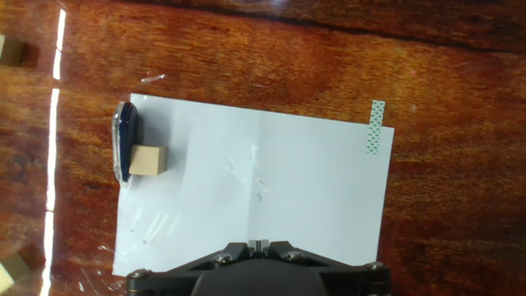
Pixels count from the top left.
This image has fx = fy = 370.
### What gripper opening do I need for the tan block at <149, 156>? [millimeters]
37 millimeters.

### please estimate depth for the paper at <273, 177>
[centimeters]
42.2 centimeters.

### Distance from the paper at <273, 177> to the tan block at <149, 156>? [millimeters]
137 millimeters.

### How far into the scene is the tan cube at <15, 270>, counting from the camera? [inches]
16.5 inches.

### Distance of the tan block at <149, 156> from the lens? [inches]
15.5 inches.

